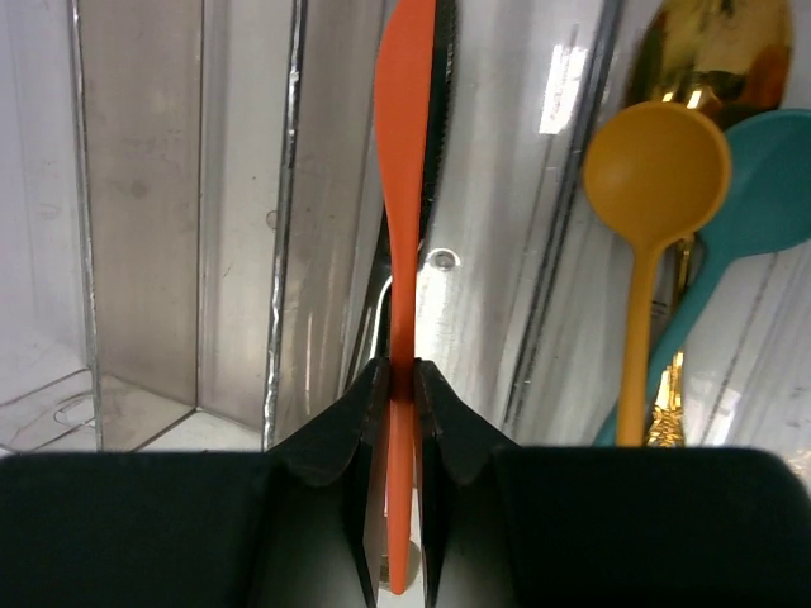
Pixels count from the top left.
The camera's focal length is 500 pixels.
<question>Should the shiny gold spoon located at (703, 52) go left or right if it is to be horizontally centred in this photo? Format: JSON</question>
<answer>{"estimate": "left"}</answer>
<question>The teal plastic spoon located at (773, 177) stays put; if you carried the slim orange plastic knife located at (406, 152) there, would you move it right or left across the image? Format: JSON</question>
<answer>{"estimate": "right"}</answer>
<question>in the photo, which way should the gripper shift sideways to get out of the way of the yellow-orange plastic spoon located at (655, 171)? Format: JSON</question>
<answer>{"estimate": "left"}</answer>
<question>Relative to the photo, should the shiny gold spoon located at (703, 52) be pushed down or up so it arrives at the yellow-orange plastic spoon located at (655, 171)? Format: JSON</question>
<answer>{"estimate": "down"}</answer>
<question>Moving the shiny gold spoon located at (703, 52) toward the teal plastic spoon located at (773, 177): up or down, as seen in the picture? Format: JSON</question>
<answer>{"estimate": "down"}</answer>
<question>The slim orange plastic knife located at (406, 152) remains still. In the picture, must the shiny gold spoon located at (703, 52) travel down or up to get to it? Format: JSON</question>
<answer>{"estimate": "down"}</answer>
